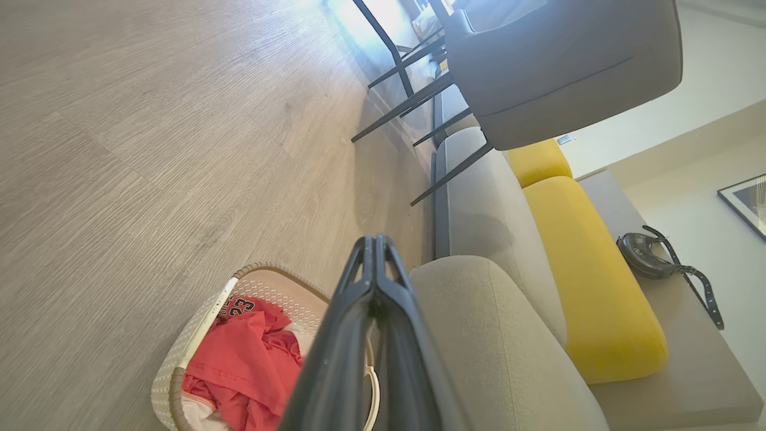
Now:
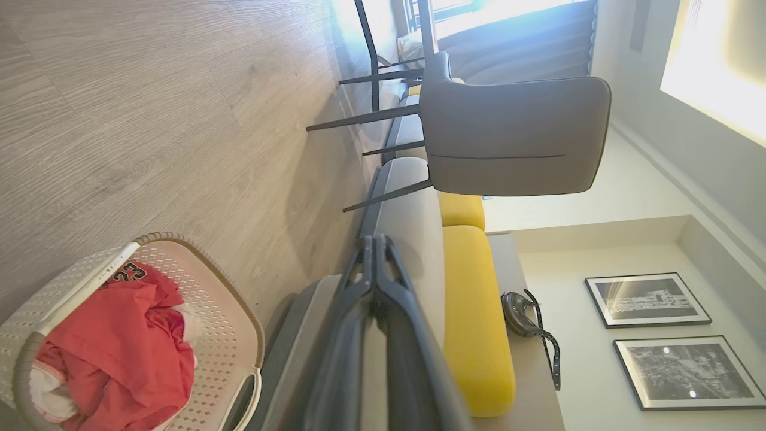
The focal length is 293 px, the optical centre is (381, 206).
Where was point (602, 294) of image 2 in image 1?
[747, 203]
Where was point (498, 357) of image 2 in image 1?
[633, 308]
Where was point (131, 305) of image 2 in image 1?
[247, 333]
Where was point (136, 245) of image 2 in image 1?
[235, 279]
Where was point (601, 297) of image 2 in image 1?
[747, 207]
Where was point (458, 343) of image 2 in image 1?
[581, 305]
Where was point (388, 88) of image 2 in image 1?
[418, 74]
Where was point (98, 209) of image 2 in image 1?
[204, 263]
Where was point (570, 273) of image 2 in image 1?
[695, 191]
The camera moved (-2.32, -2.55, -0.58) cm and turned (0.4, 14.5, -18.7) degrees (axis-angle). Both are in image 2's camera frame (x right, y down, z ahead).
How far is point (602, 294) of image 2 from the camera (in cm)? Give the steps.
In image 1: (747, 203)
Lens distortion: too large to triangulate
Depth ~ 222.0 cm
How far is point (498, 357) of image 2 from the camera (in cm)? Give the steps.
In image 1: (633, 308)
Lens distortion: too large to triangulate
Depth ~ 144.8 cm
